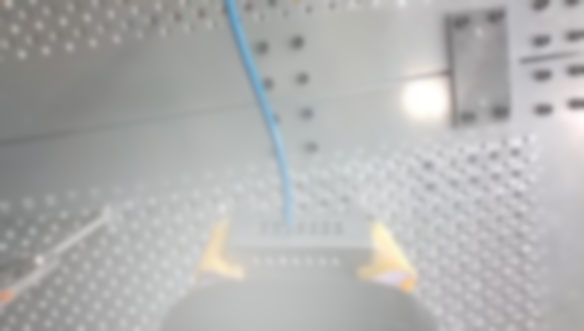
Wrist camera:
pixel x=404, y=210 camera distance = 38.6 cm
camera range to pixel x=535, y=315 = 41.3 cm
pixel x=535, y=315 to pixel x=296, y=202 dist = 26.4 cm
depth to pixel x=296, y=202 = 38.1 cm
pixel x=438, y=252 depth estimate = 39.6 cm
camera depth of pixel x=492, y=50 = 35.8 cm
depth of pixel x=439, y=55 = 36.3 cm
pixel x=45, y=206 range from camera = 37.1 cm
